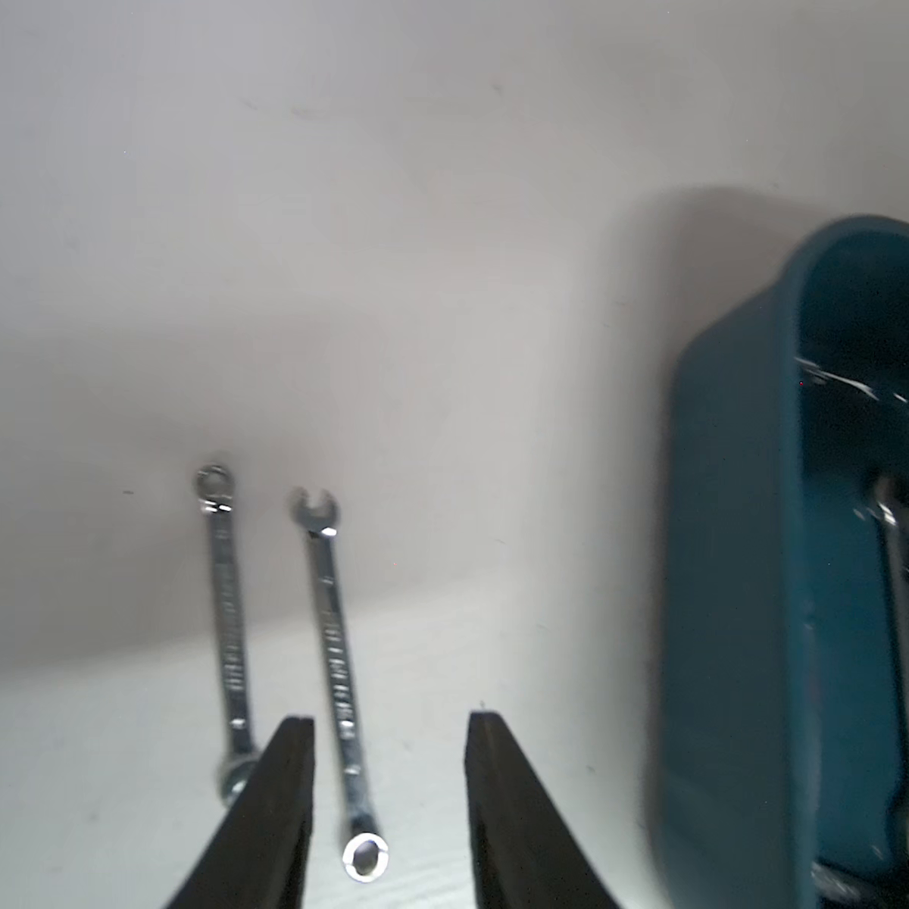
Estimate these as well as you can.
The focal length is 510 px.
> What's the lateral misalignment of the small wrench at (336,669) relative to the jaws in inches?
left by 0.8 in
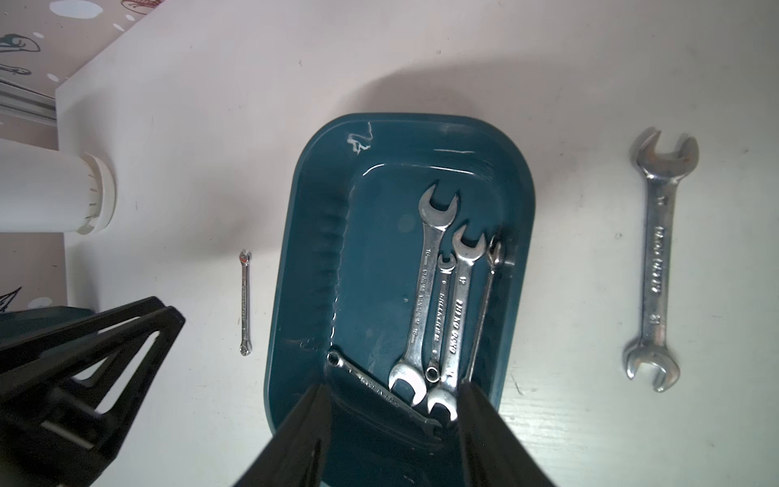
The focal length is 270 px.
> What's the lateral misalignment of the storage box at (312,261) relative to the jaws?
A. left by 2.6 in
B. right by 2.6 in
A.
